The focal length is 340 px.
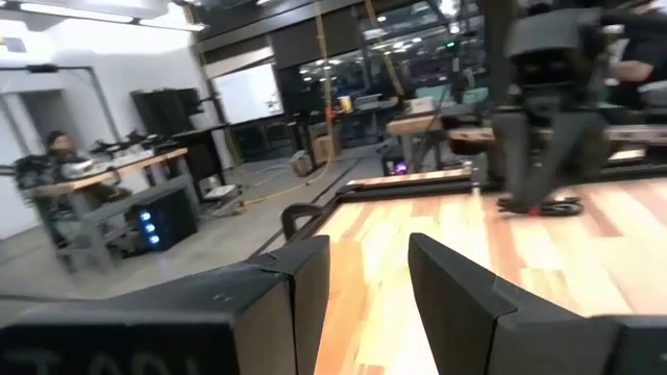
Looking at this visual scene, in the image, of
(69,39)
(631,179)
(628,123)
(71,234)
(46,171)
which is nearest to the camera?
(628,123)

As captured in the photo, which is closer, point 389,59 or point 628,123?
point 628,123

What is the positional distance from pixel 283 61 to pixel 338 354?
5.193 metres

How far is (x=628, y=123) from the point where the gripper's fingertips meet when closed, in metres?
0.252

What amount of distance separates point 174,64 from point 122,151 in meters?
2.195

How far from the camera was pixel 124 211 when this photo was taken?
129.63 inches

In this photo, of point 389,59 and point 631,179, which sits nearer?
point 631,179

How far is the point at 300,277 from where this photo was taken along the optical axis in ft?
0.248

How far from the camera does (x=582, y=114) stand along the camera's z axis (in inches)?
9.97

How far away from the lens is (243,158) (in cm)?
562.2

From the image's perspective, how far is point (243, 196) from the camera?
454.0cm

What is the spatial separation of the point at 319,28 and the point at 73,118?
3.458m

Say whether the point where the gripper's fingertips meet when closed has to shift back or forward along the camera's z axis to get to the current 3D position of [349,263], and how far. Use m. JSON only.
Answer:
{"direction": "forward", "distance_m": 0.340}

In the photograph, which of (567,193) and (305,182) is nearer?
(567,193)

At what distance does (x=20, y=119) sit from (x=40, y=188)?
1810 mm

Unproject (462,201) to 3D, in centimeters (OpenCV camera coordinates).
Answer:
(25.4, 2.1, 68.3)

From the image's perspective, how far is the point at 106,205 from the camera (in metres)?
3.159

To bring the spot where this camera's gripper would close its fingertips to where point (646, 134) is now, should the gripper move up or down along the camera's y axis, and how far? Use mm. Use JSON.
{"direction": "up", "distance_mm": 59}

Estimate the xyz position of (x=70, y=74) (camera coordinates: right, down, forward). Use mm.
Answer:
(-3407, -1491, 4270)

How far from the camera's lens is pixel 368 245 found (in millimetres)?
589

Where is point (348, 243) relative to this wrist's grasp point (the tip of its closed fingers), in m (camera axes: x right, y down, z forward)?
(0.006, 0.051, 0.348)

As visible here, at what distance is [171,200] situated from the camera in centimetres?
350.2

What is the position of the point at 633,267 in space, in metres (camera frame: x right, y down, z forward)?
(0.343, 0.088, 0.387)

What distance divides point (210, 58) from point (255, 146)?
152.7 cm

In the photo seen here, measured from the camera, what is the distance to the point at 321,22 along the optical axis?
4772mm

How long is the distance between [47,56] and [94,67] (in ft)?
1.541

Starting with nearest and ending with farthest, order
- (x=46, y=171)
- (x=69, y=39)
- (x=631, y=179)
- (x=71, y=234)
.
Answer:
1. (x=631, y=179)
2. (x=46, y=171)
3. (x=71, y=234)
4. (x=69, y=39)
